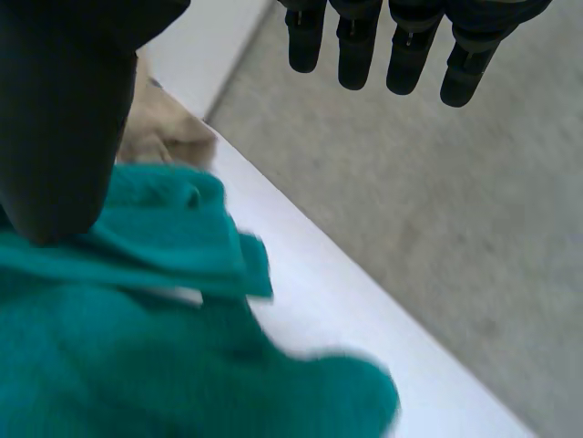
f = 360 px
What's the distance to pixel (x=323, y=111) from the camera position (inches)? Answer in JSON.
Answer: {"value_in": 29.2}
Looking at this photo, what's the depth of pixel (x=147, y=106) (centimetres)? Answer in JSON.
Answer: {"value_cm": 45.6}
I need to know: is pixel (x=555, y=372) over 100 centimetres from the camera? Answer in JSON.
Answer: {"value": false}
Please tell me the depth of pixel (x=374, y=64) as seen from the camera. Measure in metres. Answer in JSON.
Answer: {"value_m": 0.684}
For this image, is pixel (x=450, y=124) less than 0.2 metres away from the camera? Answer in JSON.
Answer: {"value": false}
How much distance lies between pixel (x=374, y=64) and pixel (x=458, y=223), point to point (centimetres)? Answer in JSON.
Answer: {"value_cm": 33.8}
